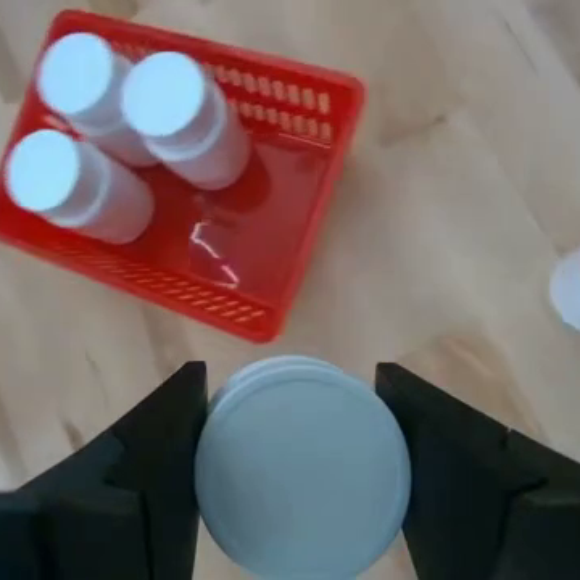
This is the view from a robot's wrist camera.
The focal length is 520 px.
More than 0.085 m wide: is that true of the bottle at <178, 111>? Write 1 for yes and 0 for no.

0

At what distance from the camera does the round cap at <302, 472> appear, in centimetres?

8.4

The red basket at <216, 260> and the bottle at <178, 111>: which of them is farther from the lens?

red basket

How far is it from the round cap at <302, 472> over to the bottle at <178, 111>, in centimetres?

17.4

